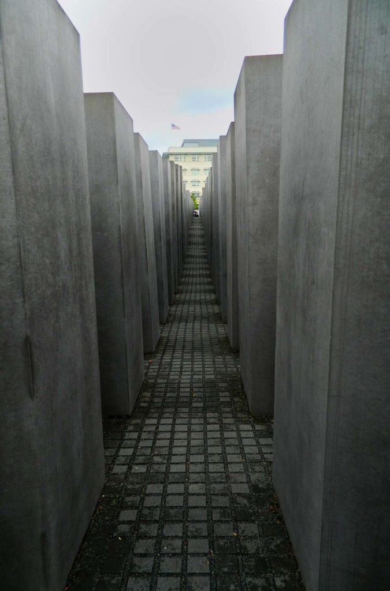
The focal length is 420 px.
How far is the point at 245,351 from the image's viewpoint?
21.5 ft

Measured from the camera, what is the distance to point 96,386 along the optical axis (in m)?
4.18

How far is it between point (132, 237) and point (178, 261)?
40.5 ft

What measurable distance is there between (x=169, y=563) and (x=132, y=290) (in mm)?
3927

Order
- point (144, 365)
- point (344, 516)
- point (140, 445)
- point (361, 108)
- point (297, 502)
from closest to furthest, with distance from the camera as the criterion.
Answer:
point (361, 108), point (344, 516), point (297, 502), point (140, 445), point (144, 365)

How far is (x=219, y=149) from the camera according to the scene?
34.8 ft

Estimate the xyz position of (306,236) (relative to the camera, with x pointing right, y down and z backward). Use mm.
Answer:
(786, -413, -2986)

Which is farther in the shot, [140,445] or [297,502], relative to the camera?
[140,445]

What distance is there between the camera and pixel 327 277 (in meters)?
2.52

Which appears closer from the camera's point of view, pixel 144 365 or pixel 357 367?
pixel 357 367

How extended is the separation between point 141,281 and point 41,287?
19.4 ft

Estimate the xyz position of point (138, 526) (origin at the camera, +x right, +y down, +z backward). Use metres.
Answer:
(-0.51, 2.09, -3.84)

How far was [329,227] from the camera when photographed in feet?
8.11

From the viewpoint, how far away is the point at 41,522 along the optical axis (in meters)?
2.77

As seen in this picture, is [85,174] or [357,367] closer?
[357,367]

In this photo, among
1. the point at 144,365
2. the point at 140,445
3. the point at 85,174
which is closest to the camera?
the point at 85,174

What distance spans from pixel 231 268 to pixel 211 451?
162 inches

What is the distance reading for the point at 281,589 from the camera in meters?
3.12

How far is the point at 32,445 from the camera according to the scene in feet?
8.75

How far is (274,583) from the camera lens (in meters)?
3.18

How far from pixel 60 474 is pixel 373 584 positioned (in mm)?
2245

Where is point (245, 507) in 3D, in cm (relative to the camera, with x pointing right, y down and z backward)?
(49, 203, -405)

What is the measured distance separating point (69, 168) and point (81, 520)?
2.95 m
